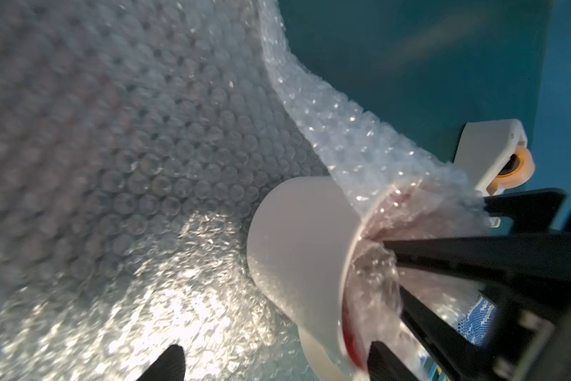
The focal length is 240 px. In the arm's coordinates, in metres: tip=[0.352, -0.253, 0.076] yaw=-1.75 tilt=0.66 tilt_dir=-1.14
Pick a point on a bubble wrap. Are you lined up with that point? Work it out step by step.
Bubble wrap: at (115, 171)
Going straight down, the gripper lands at: (224, 279)
Offset right in the image ≈ -0.051 m
Offset up in the image ≈ 0.061 m
Image right, in the arm's axes = (cos(yaw), sin(yaw)) = (cos(-1.75), sin(-1.75)) = (-0.178, -0.984)
Image up, in the arm's axes = (-sin(yaw), cos(yaw)) = (0.984, -0.178)
Move = offset right * image right + offset up * image up = -0.051 * (-0.178, -0.984) + 0.061 * (0.984, -0.178) = (0.069, 0.039) m
Goal = tip + move = (0.352, -0.253) + (0.069, 0.039) = (0.421, -0.214) m
Distance to move = sqrt(0.069^2 + 0.039^2) = 0.079 m
Lined up (within 0.02 m)? 0.079 >= 0.02, so no
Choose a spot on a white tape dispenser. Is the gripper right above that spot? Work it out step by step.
White tape dispenser: at (487, 156)
Going straight down, the gripper lands at: (224, 279)
Offset right in the image ≈ 0.282 m
Offset up in the image ≈ 0.075 m
Image right, in the arm's axes = (cos(yaw), sin(yaw)) = (cos(-1.75), sin(-1.75)) = (-0.178, -0.984)
Image up, in the arm's axes = (-sin(yaw), cos(yaw)) = (0.984, -0.178)
Move = offset right * image right + offset up * image up = 0.282 * (-0.178, -0.984) + 0.075 * (0.984, -0.178) = (0.024, -0.291) m
Goal = tip + move = (0.352, -0.253) + (0.024, -0.291) = (0.376, -0.544) m
Distance to move = sqrt(0.024^2 + (-0.291)^2) = 0.292 m
Lined up (within 0.02 m)? 0.292 >= 0.02, so no
